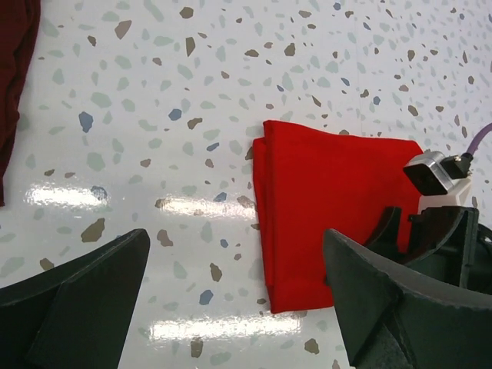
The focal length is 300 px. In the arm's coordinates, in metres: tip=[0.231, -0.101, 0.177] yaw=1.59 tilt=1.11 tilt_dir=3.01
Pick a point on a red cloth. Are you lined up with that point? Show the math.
Red cloth: pixel (320, 181)
Spot straight below the gripper: (189, 249)
Error right in the image ≈ 0.142 m
Error up in the image ≈ 0.078 m
Image right, in the arm's axes = (cos(yaw), sin(yaw)) = (cos(1.59), sin(1.59)) = (-0.019, 1.000)
Image up, in the arm's axes = (-sin(yaw), cos(yaw)) = (-1.000, -0.019)
Move = error right * image right + error up * image up = 0.142 * (-0.019, 1.000) + 0.078 * (-1.000, -0.019) = (-0.081, 0.141) m
New position = tip + move = (0.231, -0.101) + (-0.081, 0.141) = (0.150, 0.040) m
Distance to move = sqrt((-0.081)^2 + 0.141^2) = 0.163 m
Lined up (within 0.02 m)? 0.163 >= 0.02, so no
